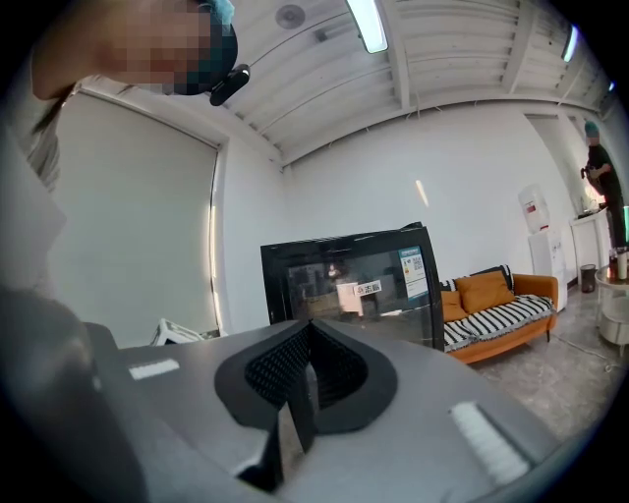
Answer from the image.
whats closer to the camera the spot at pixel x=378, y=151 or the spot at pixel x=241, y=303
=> The spot at pixel x=241, y=303
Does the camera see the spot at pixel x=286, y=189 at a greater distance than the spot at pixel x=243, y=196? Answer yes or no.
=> Yes
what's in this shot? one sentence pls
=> A fisheye view past a grey gripper into a white-walled room with a black-framed screen or panel, an orange sofa with a striped cover, a water dispenser, a person at the upper left with a blurred face, and another person standing at the far right.
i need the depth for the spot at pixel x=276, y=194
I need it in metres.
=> 1.88 metres
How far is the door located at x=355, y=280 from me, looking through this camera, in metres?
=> 0.28 metres
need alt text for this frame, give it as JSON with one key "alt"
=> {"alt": "Fisheye gripper-camera view of a white room with an orange sofa, a black-framed panel and a water dispenser"}
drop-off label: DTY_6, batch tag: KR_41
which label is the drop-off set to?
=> The drop-off label is DTY_6.
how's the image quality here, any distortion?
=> It's bright enough to see the room, but there's strong fisheye distortion and dark corners.
